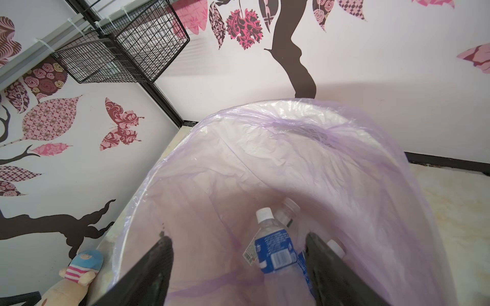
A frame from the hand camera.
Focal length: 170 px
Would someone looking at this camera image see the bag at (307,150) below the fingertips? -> No.
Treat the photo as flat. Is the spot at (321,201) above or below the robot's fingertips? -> In the photo, the spot at (321,201) is above the robot's fingertips.
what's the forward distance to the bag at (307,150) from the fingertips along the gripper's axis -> Roughly 6.1 inches ahead of the tips.
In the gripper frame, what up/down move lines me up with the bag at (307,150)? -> You'd move 1.0 inches down.
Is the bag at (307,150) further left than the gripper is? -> No
